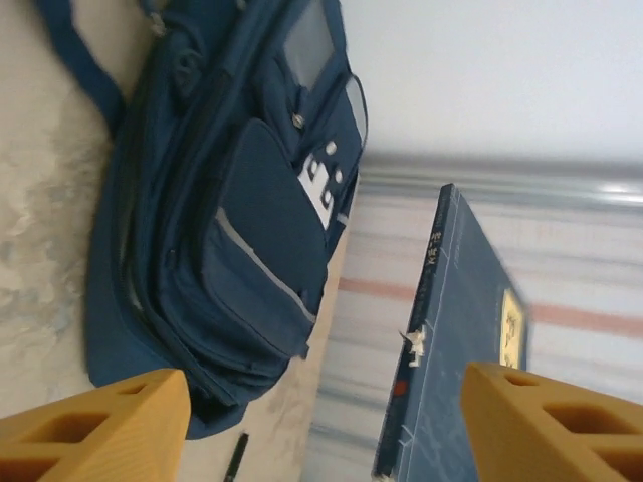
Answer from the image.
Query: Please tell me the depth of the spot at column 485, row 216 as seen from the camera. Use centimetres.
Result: 82.1 cm
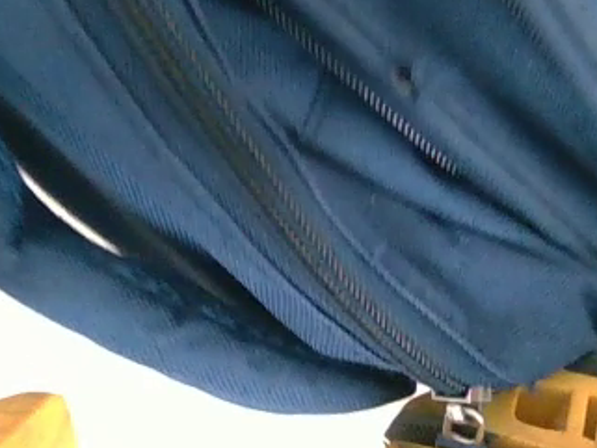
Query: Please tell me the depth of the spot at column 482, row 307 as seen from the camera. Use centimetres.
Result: 12.6 cm
